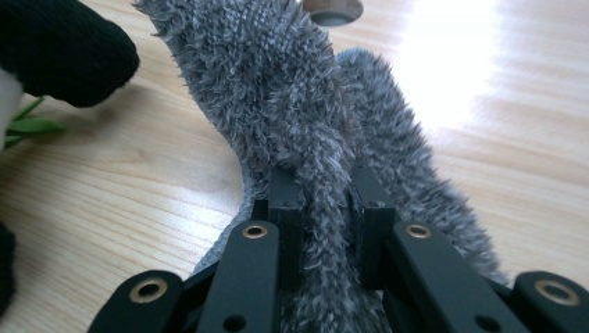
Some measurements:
Estimate the distance from the camera to the surface at (x=388, y=300).
7.3 cm
Is the surface at (x=249, y=120) further back in the scene than the surface at (x=454, y=128)? Answer yes or no.
No
What distance separates the surface at (x=500, y=143) from the camera?
15.1 cm
If I'm looking through this camera, how far away is the surface at (x=481, y=172)?
14.2 cm
